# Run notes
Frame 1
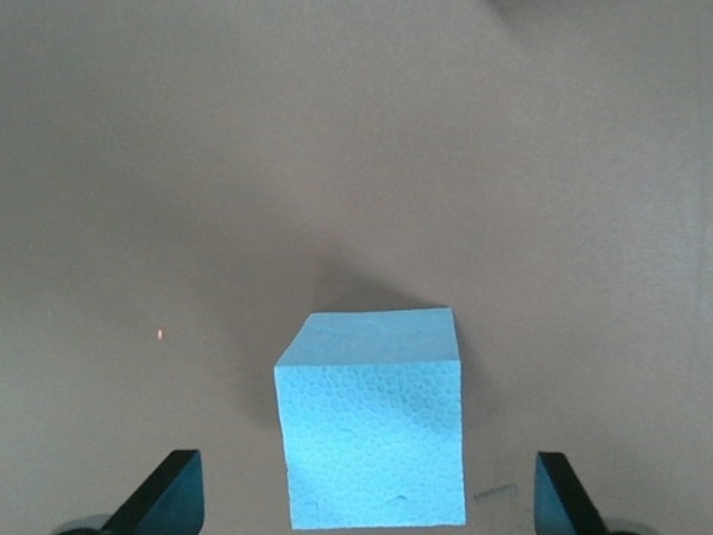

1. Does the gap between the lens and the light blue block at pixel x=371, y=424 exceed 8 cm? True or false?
True
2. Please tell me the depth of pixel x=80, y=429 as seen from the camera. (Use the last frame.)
26.2 cm or so.
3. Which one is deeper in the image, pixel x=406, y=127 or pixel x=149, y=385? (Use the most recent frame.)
I think pixel x=149, y=385.
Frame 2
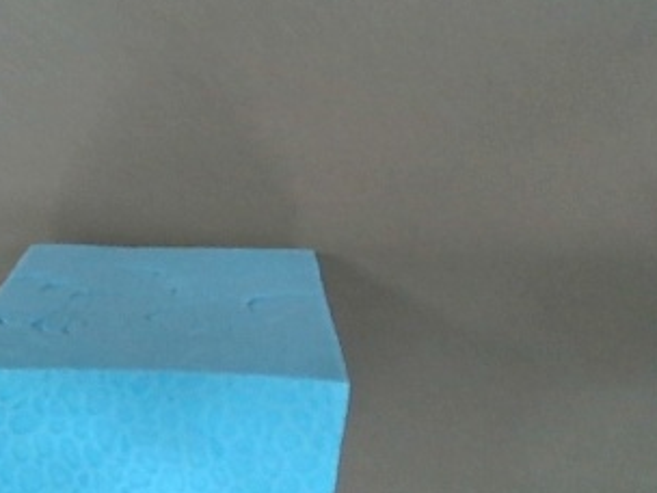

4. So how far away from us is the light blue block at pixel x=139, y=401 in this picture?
11.5 cm, roughly.
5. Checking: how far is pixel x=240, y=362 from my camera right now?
The camera is 12.0 cm from pixel x=240, y=362.
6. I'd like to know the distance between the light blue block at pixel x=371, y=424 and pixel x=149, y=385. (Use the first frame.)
Approximately 12.0 cm.
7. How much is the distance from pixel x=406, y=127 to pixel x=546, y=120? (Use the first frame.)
Best guess: 5.4 cm.
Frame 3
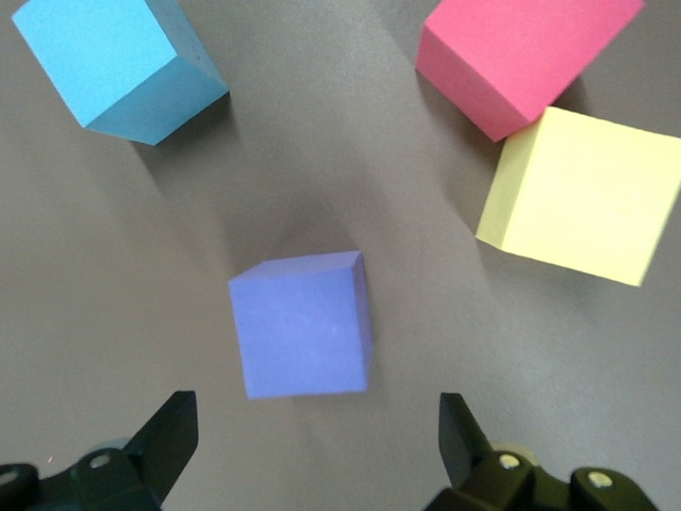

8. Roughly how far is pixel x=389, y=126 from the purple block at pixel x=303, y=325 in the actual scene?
About 12.2 cm, straight-line.
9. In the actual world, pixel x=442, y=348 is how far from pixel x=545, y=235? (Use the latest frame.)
About 10.0 cm, straight-line.
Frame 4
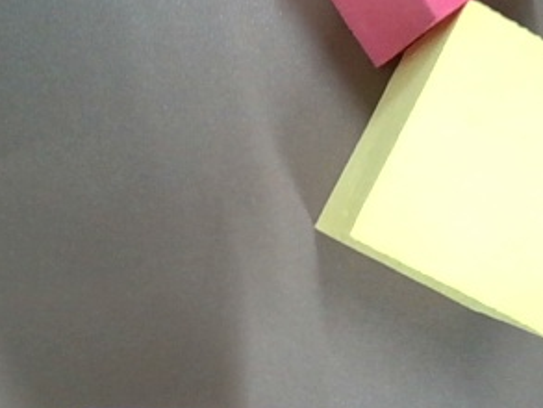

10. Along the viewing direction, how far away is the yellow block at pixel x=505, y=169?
Roughly 17.8 cm.
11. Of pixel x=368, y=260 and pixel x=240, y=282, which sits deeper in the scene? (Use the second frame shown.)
It would be pixel x=368, y=260.
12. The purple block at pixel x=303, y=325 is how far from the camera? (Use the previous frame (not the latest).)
Maybe 19.5 cm.
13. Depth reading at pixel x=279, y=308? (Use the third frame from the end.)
About 14.3 cm from the camera.
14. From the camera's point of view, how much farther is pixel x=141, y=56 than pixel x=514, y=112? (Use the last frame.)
Approximately 5.0 cm.
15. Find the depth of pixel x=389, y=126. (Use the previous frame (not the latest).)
The camera is 23.3 cm from pixel x=389, y=126.
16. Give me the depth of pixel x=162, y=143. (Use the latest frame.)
About 22.9 cm.
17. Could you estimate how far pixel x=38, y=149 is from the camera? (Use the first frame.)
Approximately 23.7 cm.
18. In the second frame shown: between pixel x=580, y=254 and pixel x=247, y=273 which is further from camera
My answer is pixel x=580, y=254.
